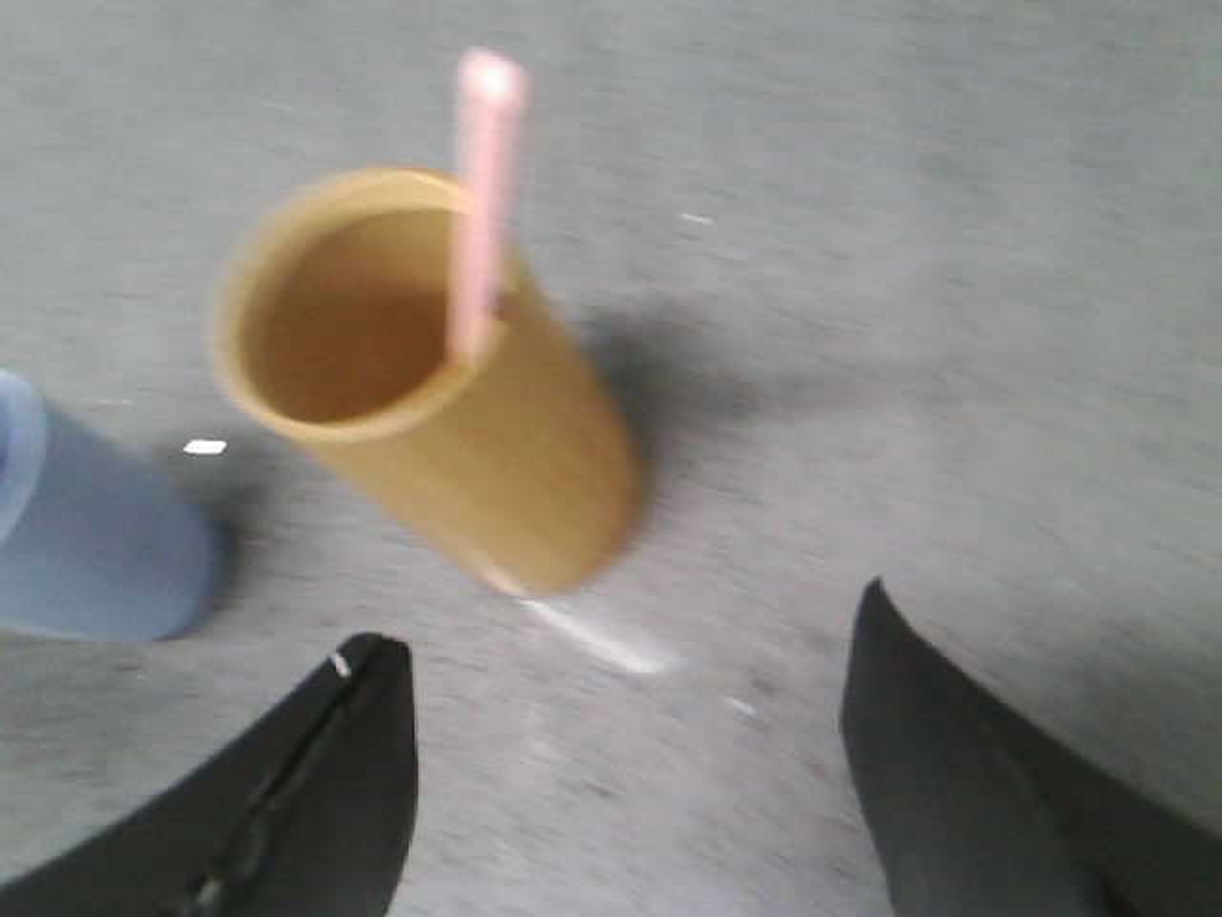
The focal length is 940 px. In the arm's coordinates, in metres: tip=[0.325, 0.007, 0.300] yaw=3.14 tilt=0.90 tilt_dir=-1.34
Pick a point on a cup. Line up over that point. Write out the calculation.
Cup: at (499, 453)
Going straight down, the gripper lands at: (815, 846)
Gap right in the picture: about -0.063 m
Gap up in the picture: about 0.093 m
Picture right, in the arm's axes = (cos(yaw), sin(yaw)) = (cos(3.14), sin(3.14)) = (-1.000, 0.002)
Picture up, in the arm's axes = (-sin(yaw), cos(yaw)) = (-0.002, -1.000)
Move = gap right * picture right + gap up * picture up = -0.063 * (-1.000, 0.002) + 0.093 * (-0.002, -1.000) = (0.063, -0.093) m
Target = tip + move = (0.325, 0.007) + (0.063, -0.093) = (0.388, -0.086) m
Length of the move = sqrt(0.063^2 + (-0.093)^2) = 0.112 m
Already lined up (within 0.02 m)? 0.112 >= 0.02, so no
